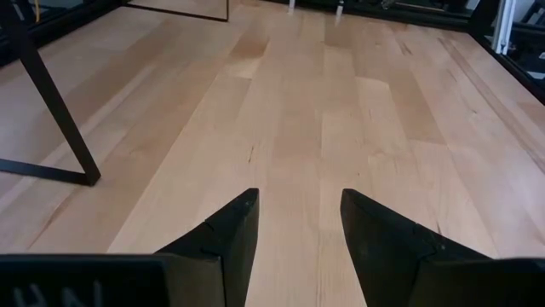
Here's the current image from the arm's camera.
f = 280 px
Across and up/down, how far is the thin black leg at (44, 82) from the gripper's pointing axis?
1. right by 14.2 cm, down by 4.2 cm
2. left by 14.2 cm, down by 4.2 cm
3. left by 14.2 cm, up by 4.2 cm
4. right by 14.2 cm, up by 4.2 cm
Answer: 3
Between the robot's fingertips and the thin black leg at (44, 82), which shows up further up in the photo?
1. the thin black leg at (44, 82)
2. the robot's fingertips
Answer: 1
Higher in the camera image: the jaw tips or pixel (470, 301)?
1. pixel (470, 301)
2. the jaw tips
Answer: 2
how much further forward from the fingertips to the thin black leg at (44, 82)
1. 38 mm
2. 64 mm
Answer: 2
